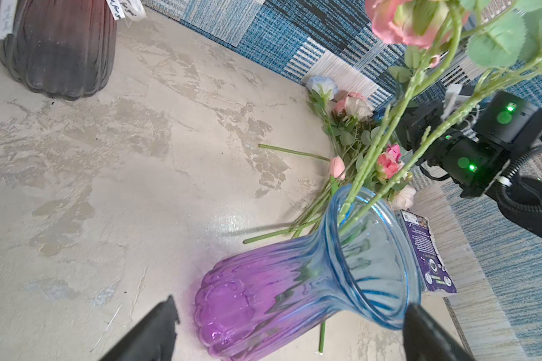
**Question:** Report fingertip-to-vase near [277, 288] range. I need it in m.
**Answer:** about 0.146 m

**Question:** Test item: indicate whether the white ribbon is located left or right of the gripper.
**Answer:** left

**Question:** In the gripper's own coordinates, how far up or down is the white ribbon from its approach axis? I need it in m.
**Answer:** 0.091 m up

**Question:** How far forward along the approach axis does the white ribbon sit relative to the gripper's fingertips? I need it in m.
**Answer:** about 0.237 m

